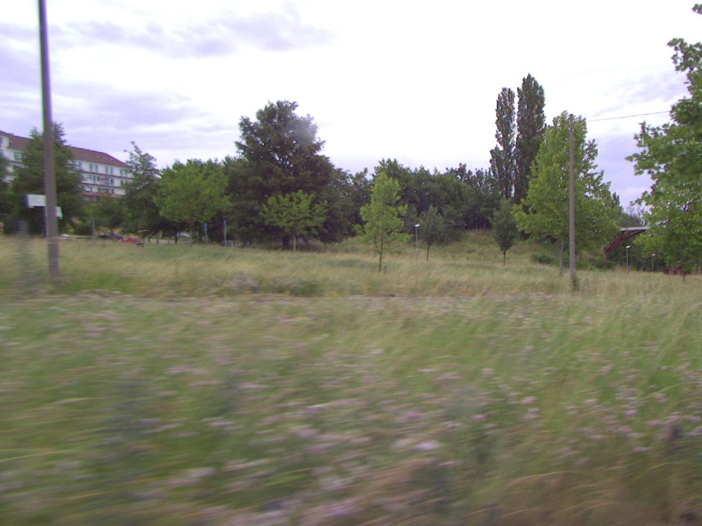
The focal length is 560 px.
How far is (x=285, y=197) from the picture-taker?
49475 millimetres

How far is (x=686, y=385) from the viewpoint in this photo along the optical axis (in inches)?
144

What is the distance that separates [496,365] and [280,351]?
186 centimetres

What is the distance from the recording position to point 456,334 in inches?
190

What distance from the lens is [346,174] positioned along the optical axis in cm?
7807

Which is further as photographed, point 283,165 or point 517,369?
point 283,165

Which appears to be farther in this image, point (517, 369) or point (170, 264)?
point (170, 264)

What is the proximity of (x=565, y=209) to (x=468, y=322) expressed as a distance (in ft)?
109

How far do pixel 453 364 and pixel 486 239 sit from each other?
7380 centimetres

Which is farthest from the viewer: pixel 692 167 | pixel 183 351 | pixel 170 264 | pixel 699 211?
pixel 699 211

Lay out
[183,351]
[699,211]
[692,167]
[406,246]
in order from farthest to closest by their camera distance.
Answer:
[406,246], [699,211], [692,167], [183,351]

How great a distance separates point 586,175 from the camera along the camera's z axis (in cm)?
3842

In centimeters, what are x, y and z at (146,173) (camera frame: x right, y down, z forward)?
(-2241, -953, 6570)

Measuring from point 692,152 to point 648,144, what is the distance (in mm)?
922

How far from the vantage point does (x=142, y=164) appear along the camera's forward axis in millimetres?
64003

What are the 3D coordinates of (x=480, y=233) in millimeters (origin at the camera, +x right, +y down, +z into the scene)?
(17926, -3908, 76309)

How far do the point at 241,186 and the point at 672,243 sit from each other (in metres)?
41.8

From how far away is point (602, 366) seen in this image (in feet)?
12.6

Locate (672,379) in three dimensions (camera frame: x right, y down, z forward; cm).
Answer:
(215, 75, 353)

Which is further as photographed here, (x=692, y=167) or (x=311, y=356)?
(x=692, y=167)

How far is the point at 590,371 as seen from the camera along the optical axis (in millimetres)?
3827

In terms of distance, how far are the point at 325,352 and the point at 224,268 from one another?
886 inches

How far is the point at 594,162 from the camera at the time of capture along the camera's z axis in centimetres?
3820
